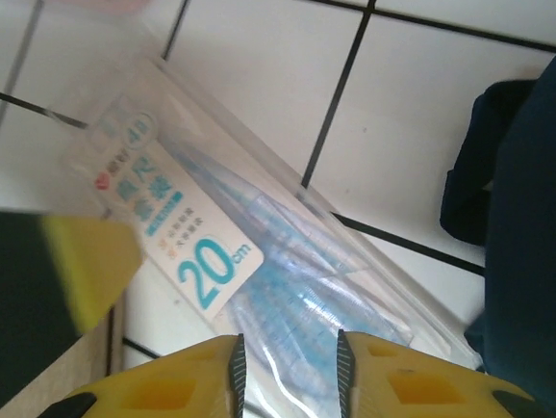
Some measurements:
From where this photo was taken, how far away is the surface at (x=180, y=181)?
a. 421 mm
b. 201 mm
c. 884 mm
b. 201 mm

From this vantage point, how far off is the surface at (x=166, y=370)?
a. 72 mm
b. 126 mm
a. 72 mm

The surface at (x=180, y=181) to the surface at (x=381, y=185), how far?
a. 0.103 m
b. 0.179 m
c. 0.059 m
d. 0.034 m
a. 0.103 m

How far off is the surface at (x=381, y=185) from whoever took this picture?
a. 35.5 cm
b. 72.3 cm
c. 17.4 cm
c. 17.4 cm

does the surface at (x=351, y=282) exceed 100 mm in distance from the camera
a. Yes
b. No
a. Yes

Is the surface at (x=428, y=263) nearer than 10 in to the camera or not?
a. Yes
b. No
a. Yes

